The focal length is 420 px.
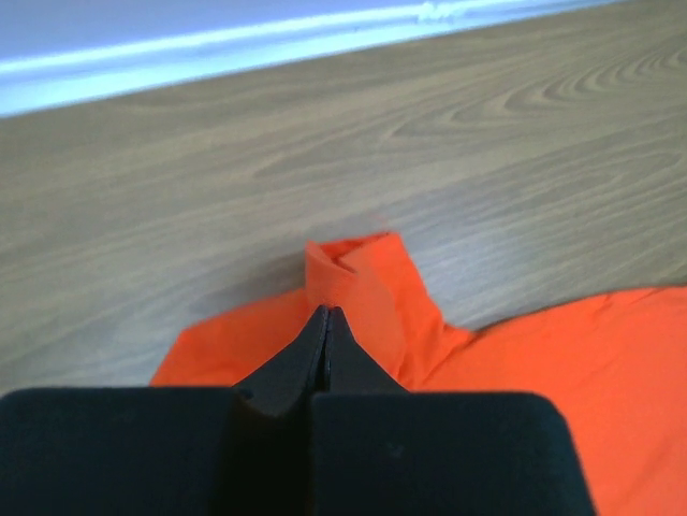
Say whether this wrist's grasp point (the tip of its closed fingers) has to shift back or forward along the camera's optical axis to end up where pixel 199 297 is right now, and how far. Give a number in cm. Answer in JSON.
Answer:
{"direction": "forward", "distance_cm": 10.0}

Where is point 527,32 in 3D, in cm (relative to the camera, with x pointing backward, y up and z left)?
(-32.1, 17.7, -14.0)

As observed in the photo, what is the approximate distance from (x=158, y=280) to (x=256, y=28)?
173mm

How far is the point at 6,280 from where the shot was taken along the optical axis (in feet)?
0.757

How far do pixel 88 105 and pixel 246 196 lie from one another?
0.108 m

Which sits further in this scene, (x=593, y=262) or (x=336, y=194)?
(x=593, y=262)

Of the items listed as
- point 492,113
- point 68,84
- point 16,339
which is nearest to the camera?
point 16,339

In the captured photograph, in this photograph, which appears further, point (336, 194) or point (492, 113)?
point (492, 113)

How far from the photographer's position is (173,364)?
23.7cm

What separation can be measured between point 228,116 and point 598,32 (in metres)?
0.301

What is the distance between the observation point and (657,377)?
305 mm

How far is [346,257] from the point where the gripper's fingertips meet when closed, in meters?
0.108

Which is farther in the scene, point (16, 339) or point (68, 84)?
point (68, 84)

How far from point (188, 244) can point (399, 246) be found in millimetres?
131

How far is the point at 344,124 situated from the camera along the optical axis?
0.282 metres

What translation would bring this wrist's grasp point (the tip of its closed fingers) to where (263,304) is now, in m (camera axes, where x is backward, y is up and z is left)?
(-0.107, -0.007, 0.044)

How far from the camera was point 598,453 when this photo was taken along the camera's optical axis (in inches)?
11.33

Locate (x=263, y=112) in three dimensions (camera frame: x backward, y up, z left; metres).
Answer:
(-0.272, 0.098, 0.054)

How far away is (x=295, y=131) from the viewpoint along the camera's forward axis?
27.4 centimetres

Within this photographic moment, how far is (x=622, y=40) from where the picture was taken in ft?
1.110

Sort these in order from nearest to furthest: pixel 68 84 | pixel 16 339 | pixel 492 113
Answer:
1. pixel 16 339
2. pixel 68 84
3. pixel 492 113

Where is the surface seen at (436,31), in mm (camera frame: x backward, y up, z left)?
(-305, 169, -66)

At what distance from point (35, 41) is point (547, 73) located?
34.0 cm

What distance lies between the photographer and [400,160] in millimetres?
286

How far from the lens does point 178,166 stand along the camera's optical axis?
257 millimetres

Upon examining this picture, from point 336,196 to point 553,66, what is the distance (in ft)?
0.670

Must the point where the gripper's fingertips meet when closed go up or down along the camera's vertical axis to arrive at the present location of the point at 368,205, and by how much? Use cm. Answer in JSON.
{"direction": "up", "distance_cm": 5.6}
